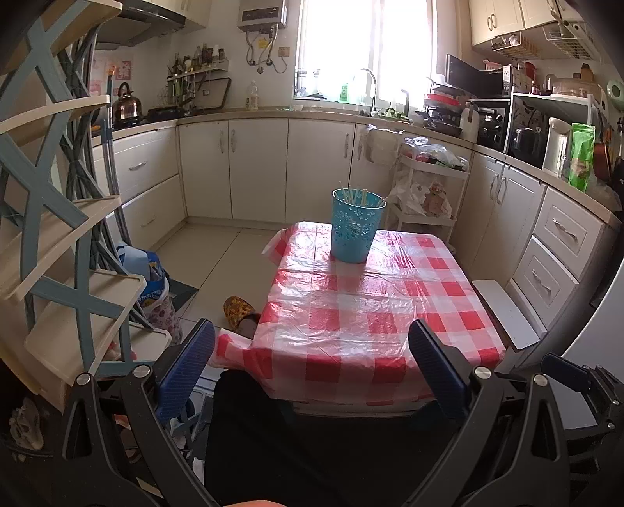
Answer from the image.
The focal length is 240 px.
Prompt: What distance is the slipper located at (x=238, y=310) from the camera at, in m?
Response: about 0.903 m

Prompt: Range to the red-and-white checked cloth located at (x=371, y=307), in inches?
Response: about 18.5 in

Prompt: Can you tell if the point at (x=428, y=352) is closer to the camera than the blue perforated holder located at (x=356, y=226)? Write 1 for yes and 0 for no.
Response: 1

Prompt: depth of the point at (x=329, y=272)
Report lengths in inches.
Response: about 22.3 in

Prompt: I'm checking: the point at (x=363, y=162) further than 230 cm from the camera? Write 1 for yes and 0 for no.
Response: 0

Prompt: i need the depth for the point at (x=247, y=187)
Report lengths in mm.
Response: about 1446 mm

